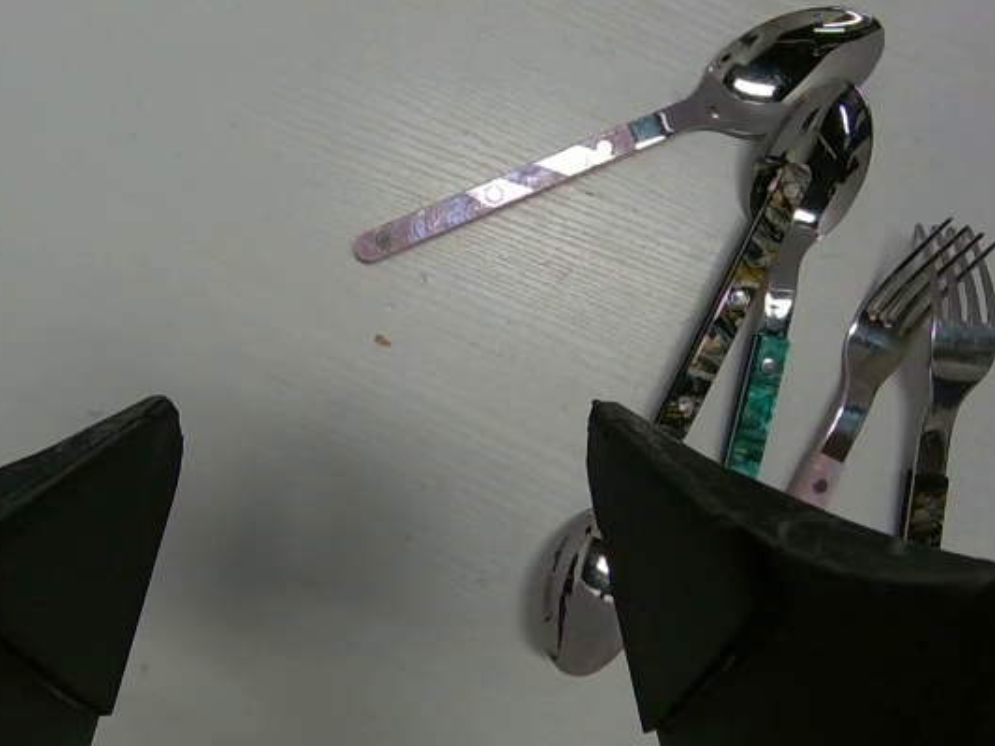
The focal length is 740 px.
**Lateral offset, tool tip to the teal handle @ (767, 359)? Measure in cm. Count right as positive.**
14.4

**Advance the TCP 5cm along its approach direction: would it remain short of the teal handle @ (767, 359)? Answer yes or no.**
yes

